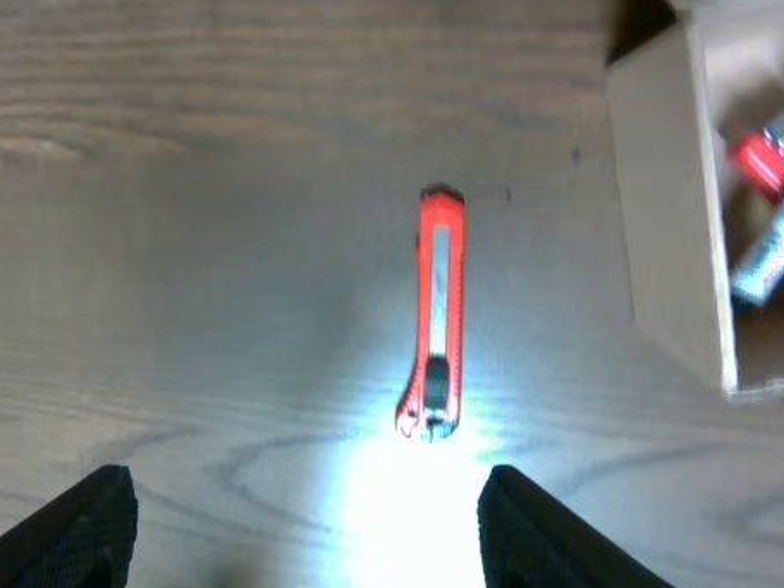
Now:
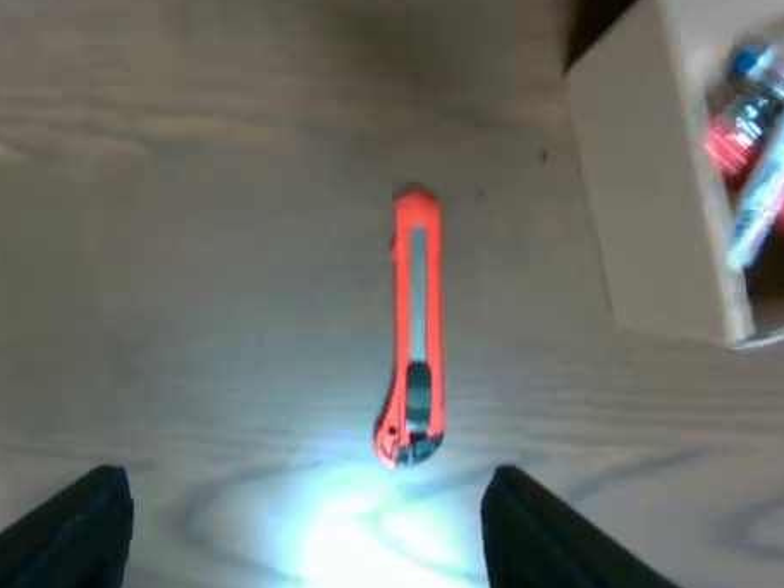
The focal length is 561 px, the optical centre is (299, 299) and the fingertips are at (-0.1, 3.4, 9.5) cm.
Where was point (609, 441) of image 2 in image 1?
[618, 432]
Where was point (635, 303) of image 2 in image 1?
[653, 315]
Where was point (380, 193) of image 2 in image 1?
[409, 191]
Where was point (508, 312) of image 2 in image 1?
[528, 309]
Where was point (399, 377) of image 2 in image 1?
[419, 369]
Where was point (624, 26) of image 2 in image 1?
[659, 53]
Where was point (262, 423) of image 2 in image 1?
[294, 399]
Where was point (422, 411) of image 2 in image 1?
[439, 400]
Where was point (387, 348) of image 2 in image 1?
[410, 339]
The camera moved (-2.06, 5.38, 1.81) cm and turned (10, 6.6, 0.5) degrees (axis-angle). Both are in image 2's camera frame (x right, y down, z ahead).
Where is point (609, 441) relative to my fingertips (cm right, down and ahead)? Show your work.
Match in image 1: (618, 432)
Lens distortion: small
With the camera's turn undone = (618, 432) rotated by (-10, -6.6, -0.5) degrees = (554, 527)
Disparity in y = 527 - 441 = 86 px
Pixels from centre = 527 - 299 = 228 px
Depth = (focal length * move down - pixels from centre * move ahead) / disparity = (561 * 5.38 - 228 * 1.81) / 86 = (3018.18 - 412.68) / 86 = 2605.5 / 86 = 30.3 cm
Right of the camera: about 16.9 cm
Down from the camera: about 7.7 cm
From the fingertips = (right, down, depth) - fingertips = (16.9, 7.7, 30.3) - (-0.1, 3.4, 9.5) = (17.0, 4.3, 20.8) cm
Between the fingers? no
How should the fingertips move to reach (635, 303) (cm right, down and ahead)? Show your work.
Match in image 1: (653, 315)
Lens distortion: small
With the camera's turn undone = (653, 315) rotated by (-10, -6.6, -0.5) degrees = (575, 408)
Disparity in y = 408 - 303 = 105 px
Pixels from centre = 408 - 299 = 109 px
Depth = (focal length * move down - pixels from centre * move ahead) / disparity = (561 * 5.38 - 109 * 1.81) / 105 = (3018.18 - 197.29) / 105 = 2820.89 / 105 = 26.9 cm
Right of the camera: about 16.3 cm
Down from the camera: about 0.2 cm
From the fingertips = (right, down, depth) - fingertips = (16.3, 0.2, 26.9) - (-0.1, 3.4, 9.5) = (16.4, -3.2, 17.4) cm
Between the fingers? no
